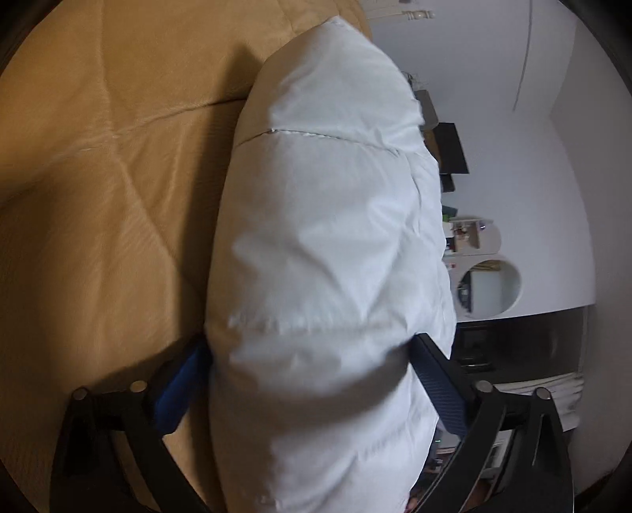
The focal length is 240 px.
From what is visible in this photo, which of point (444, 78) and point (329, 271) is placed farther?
point (444, 78)

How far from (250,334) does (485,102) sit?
232.6cm

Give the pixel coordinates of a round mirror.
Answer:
(490, 284)

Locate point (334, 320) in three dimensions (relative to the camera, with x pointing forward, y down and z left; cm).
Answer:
(9.4, 2.2, -0.8)

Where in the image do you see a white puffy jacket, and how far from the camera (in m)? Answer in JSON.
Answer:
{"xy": [324, 245], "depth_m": 0.095}

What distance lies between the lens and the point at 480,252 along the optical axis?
1.478 meters

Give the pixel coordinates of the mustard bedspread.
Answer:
(103, 205)

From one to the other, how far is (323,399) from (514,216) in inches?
79.20

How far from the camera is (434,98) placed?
1.476 meters

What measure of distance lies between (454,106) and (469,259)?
1339mm

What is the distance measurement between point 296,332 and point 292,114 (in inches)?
3.85

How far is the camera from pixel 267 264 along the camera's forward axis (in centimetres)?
9.3

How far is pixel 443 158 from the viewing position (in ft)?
4.828

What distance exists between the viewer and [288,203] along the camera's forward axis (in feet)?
0.311

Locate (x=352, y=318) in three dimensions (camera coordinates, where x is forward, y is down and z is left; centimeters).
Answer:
(9.6, 2.2, -1.5)

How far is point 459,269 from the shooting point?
59.62 inches

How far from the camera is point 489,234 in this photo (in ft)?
4.751

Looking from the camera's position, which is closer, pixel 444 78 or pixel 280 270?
pixel 280 270

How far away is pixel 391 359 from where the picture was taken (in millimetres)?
99
